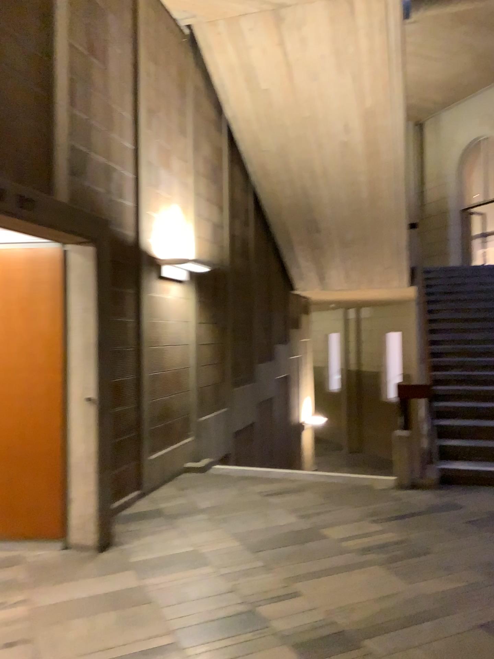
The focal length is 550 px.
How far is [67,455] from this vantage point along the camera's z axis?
12.1 feet

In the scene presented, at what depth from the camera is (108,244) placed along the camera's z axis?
4625 millimetres

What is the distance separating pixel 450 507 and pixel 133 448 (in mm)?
2752

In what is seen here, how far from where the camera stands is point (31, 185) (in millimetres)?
3646

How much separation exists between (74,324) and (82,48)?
2.24 meters

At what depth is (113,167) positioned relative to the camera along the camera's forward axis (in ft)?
15.7

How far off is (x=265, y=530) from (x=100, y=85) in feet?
12.4

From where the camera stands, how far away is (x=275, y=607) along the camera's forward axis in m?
2.85

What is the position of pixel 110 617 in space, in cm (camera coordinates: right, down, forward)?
(-68, 150, 278)

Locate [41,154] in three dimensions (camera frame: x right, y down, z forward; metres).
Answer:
(-1.40, -1.15, 3.76)

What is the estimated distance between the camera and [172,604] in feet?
9.51

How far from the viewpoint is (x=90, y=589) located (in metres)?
3.10

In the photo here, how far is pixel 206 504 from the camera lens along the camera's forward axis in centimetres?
466

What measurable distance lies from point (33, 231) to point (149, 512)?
2468 millimetres

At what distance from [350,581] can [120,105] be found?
167 inches

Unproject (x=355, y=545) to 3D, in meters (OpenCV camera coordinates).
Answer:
(0.73, 1.49, 3.68)

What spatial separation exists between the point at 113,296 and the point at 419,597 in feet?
10.6

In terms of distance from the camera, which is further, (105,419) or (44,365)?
(105,419)

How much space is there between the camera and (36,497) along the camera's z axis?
370 cm
